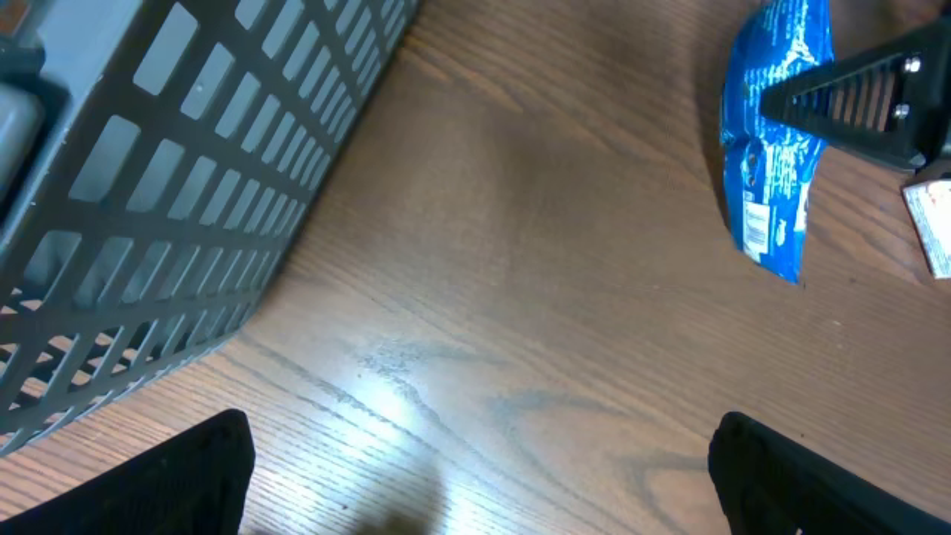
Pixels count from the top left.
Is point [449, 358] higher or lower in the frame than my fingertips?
In the frame, point [449, 358] appears higher than the fingertips.
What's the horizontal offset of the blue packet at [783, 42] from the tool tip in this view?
For the blue packet at [783, 42]: 179 millimetres right.
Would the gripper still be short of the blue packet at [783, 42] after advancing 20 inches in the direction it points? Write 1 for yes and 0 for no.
0
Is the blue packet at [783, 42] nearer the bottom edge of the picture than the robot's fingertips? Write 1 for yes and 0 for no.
0.
